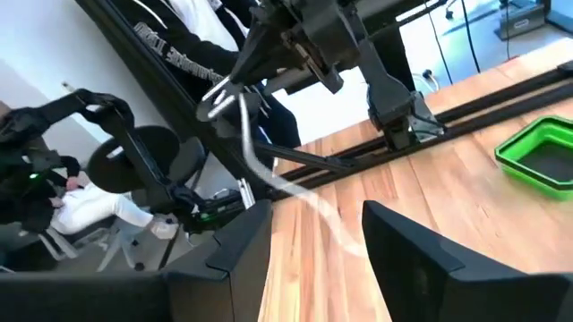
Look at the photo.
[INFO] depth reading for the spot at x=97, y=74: 2.37 metres
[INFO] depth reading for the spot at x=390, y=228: 0.08 metres
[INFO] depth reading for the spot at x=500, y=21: 2.11 metres
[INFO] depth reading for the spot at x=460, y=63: 2.02 metres
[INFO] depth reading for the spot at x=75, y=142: 2.12 metres
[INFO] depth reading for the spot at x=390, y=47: 0.81 metres
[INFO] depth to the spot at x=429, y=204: 0.51 metres
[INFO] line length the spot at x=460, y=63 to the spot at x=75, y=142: 2.84 metres
